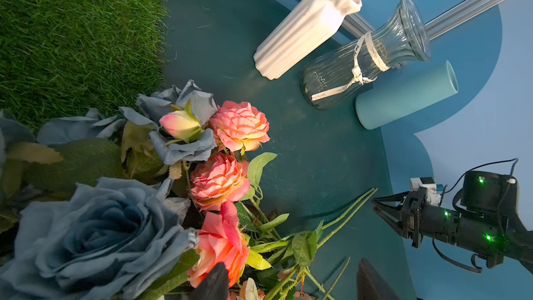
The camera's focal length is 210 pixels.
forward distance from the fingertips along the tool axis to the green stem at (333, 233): 0.219 metres
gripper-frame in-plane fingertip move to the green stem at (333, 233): 0.076 metres right, 0.227 metres down
